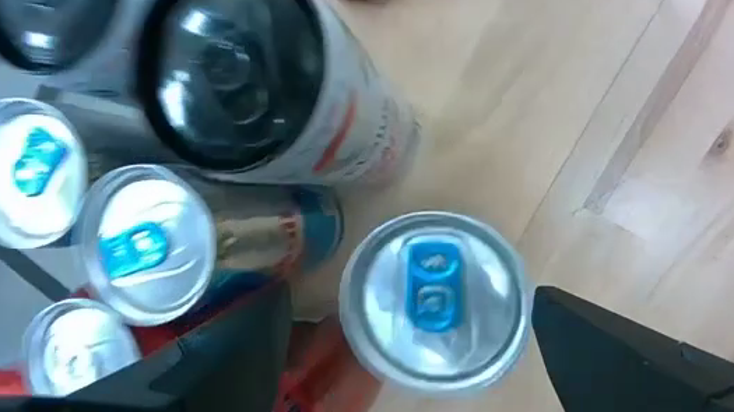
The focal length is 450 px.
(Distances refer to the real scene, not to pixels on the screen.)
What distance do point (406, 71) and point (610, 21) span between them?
0.348 ft

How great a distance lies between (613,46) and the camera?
0.230 meters

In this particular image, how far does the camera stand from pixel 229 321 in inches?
3.20

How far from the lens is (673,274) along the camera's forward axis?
0.868 ft

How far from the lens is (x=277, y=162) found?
113 mm

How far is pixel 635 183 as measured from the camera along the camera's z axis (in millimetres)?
269

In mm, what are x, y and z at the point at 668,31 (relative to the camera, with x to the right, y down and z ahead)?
(176, -102, 263)

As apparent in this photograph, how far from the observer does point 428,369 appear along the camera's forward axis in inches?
4.85

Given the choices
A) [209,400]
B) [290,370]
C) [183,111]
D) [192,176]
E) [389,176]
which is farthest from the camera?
[389,176]

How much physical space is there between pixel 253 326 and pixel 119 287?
0.296ft

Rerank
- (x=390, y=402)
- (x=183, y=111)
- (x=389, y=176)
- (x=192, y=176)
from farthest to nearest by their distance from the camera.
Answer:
(x=390, y=402) > (x=389, y=176) > (x=192, y=176) > (x=183, y=111)

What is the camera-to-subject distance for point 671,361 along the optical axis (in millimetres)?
66

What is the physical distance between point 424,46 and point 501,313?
0.580ft

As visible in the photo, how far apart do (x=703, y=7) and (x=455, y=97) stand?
0.154 meters

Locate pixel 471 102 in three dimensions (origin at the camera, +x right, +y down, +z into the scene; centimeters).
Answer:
(5.7, -5.6, 24.8)

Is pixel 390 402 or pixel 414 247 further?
pixel 390 402

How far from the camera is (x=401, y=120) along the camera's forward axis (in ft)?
0.641

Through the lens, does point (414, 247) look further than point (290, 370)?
No

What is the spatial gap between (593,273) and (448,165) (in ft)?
0.383

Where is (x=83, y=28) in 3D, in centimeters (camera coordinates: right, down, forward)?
(-7.6, -4.7, 12.2)

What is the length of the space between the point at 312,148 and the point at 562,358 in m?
0.075

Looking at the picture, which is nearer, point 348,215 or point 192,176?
point 192,176

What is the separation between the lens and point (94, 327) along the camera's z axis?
0.533ft
